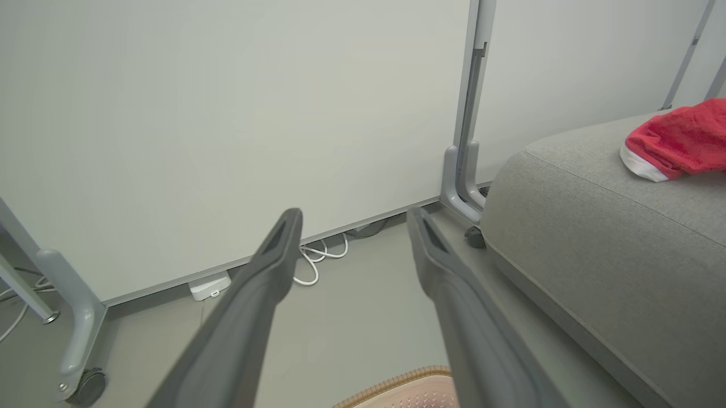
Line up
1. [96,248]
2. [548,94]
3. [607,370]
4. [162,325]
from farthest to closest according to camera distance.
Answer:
[548,94] → [162,325] → [96,248] → [607,370]

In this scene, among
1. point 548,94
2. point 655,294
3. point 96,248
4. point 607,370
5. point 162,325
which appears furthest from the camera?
point 548,94

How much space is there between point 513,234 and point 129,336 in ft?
2.864

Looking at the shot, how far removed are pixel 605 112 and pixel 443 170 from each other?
0.735 meters

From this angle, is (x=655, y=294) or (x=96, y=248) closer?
(x=655, y=294)

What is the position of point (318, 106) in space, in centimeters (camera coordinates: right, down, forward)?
(-9.5, -19.0, 58.9)

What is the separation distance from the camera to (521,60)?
74.7 centimetres

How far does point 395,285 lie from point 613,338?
0.419 metres

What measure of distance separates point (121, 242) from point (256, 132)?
36.3cm

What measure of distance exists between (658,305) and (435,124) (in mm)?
551

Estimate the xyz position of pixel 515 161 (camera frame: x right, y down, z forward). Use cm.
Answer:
(30.5, -6.7, 55.1)

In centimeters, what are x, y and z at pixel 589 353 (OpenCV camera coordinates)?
(39.5, 27.7, 46.6)

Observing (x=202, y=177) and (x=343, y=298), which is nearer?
(x=202, y=177)

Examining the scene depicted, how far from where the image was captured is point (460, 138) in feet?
2.637

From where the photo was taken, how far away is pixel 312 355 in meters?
0.560

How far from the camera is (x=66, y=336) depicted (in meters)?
0.616

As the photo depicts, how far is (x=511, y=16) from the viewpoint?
2.193ft

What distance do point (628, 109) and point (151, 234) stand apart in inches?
64.53

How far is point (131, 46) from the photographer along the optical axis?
0.421 m

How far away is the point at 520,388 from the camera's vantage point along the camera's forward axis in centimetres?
4.7

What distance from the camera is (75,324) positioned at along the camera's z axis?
1.784ft

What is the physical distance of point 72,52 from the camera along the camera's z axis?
0.394 m

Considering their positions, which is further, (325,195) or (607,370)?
(325,195)
